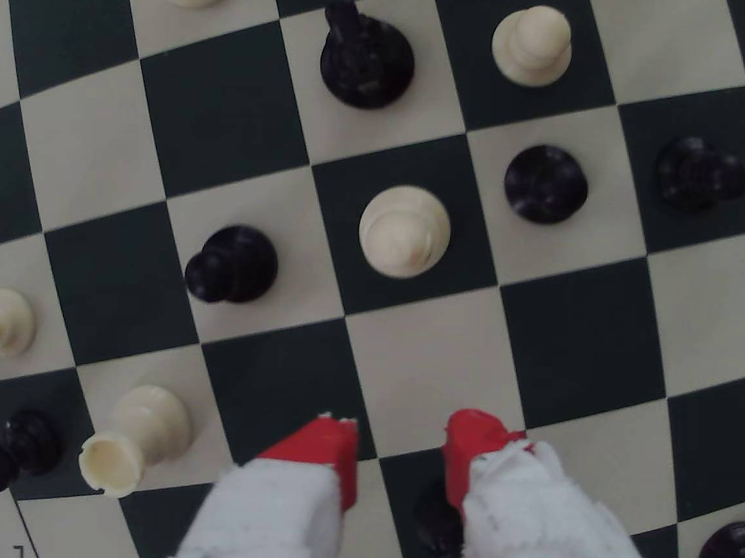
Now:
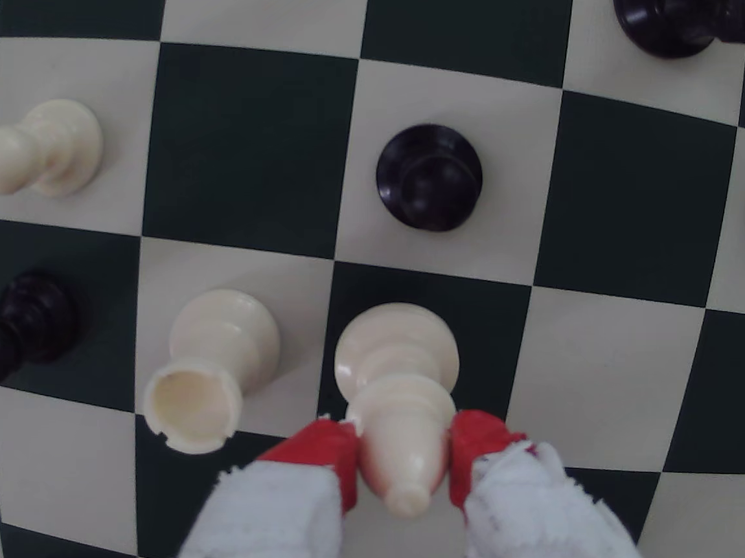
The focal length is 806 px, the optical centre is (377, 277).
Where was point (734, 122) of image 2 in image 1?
[462, 129]
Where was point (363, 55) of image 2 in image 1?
[168, 196]
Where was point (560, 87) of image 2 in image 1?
[308, 164]
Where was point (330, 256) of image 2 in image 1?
[197, 341]
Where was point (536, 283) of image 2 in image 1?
[347, 312]
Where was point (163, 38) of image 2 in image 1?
[44, 229]
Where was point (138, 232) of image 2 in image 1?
[73, 364]
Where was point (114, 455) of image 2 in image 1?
[115, 529]
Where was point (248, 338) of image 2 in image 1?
[154, 415]
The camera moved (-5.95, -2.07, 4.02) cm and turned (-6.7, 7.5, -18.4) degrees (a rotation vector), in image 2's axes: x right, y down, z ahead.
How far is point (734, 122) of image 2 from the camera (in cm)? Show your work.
Match in image 1: (462, 129)
Lens distortion: too large to triangulate
Depth by eye ≈ 13.8 cm
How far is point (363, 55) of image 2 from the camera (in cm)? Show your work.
Match in image 1: (168, 196)
Lens distortion: too large to triangulate
Depth by eye ≈ 13.7 cm
